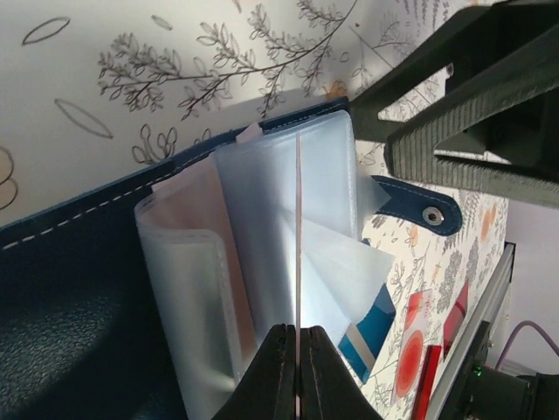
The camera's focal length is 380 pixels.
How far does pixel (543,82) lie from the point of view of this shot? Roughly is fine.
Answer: 11cm
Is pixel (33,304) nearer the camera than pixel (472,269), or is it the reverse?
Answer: pixel (33,304)
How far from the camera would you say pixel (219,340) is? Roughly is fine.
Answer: 10cm
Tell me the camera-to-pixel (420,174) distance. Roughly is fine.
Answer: 13cm
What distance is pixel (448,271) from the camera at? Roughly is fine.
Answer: 35cm
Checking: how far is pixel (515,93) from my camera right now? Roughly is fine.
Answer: 11cm
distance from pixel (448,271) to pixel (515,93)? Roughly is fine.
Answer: 27cm
